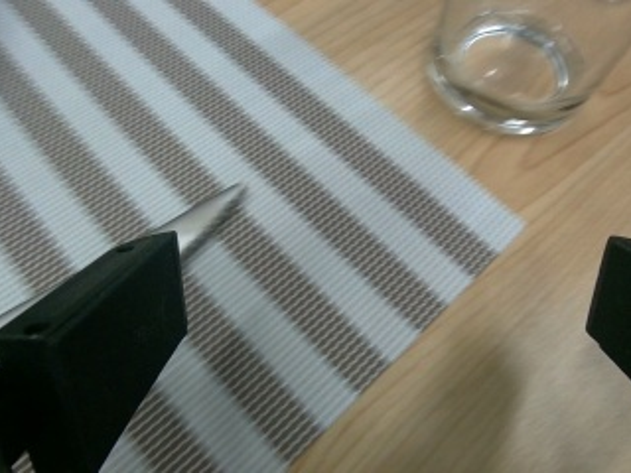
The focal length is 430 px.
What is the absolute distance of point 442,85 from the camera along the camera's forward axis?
6.01 inches

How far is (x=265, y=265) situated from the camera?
12.5 centimetres

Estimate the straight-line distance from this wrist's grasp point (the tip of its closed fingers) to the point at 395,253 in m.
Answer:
0.016

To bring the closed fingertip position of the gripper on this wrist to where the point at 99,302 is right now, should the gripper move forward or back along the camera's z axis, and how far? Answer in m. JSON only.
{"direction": "back", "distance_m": 0.048}

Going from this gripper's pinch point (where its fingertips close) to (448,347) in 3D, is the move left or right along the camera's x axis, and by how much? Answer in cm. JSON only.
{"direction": "right", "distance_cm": 1.9}

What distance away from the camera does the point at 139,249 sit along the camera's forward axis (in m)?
0.078

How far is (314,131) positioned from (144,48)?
7.3 cm

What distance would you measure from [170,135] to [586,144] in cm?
14.4

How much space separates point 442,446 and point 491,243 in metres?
0.060

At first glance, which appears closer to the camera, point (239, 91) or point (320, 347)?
point (320, 347)

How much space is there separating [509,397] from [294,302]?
6.3 cm

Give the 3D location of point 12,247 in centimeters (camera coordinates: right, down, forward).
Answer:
(-8.5, 0.3, 12.7)

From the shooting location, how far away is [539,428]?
107 mm

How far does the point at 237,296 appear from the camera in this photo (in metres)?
0.121

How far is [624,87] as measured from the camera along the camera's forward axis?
157 millimetres

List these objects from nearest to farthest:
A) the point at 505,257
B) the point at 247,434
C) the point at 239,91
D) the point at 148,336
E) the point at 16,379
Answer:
the point at 16,379 < the point at 148,336 < the point at 247,434 < the point at 505,257 < the point at 239,91

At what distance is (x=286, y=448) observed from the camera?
0.104 metres

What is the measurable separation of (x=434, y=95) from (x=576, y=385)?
0.347 ft

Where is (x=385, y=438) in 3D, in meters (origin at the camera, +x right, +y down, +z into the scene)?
(0.018, 0.051, 0.106)

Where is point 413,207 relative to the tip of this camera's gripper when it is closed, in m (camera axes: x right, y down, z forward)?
(0.013, -0.017, 0.022)

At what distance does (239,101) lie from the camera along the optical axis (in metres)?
0.152

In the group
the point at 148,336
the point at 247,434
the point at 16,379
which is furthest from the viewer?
the point at 247,434

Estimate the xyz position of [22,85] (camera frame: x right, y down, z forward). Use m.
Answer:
(-0.100, -0.052, 0.154)

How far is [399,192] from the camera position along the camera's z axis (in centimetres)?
13.6

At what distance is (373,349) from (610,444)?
0.066 m

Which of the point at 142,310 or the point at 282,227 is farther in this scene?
the point at 282,227

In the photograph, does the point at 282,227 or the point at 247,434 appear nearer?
the point at 247,434
